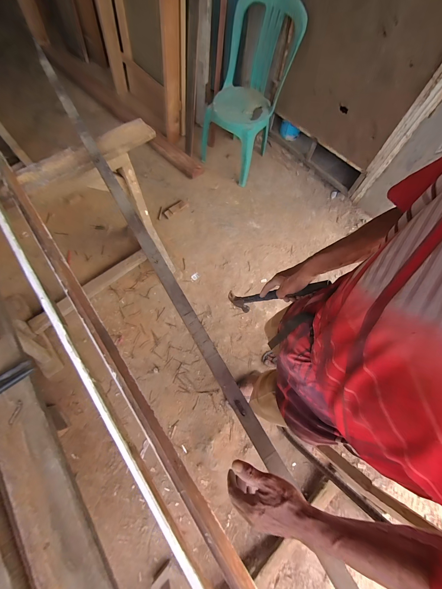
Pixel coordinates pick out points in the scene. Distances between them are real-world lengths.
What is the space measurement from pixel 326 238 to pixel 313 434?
4.937ft

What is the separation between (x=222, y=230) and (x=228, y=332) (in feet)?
2.475

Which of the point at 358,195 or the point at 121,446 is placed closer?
the point at 121,446

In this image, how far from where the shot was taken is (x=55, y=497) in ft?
1.410

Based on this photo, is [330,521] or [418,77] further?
[418,77]

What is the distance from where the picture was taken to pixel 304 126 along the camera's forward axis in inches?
67.78

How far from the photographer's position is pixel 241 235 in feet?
5.372

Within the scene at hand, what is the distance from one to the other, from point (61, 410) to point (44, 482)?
913 millimetres

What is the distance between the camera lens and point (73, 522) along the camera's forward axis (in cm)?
41.6

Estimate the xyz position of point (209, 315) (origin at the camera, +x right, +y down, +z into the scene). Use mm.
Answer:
(-73, 131, 1410)

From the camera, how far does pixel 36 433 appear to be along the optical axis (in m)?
0.469

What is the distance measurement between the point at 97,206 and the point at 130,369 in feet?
4.148

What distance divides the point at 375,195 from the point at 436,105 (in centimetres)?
54.6

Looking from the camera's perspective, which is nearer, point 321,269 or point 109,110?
point 321,269

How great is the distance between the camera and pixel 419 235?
0.690ft

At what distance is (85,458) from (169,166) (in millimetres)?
1938

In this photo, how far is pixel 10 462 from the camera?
43.9 centimetres

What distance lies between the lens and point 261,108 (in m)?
1.504

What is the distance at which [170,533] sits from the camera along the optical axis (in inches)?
16.68

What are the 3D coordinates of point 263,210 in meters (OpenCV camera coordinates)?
(0.328, -0.640, 1.732)

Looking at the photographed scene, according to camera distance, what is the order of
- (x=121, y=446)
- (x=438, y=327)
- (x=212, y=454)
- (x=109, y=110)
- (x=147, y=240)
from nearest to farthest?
(x=438, y=327) → (x=121, y=446) → (x=147, y=240) → (x=212, y=454) → (x=109, y=110)

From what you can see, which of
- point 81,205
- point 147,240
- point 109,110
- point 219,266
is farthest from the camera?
point 109,110

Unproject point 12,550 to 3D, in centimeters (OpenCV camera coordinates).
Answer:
(-37.0, 45.5, 40.3)
